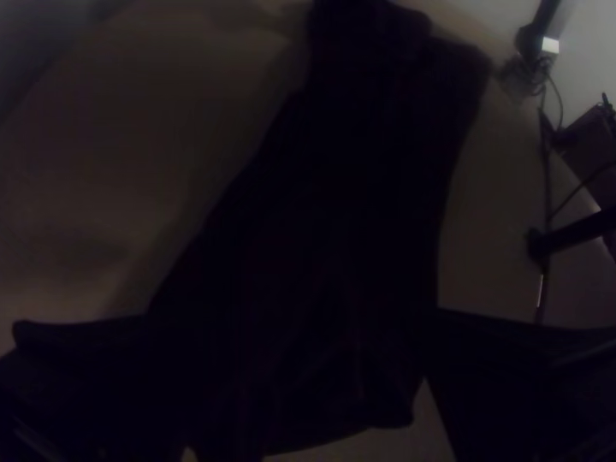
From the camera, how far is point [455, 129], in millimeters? 293
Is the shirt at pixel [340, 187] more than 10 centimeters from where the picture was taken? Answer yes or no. Yes
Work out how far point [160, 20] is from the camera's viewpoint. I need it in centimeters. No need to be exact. 32
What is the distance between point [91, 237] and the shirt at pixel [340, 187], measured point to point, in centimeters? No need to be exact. 23
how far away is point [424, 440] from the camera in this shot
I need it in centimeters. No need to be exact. 21
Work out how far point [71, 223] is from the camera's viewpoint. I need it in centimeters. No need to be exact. 21
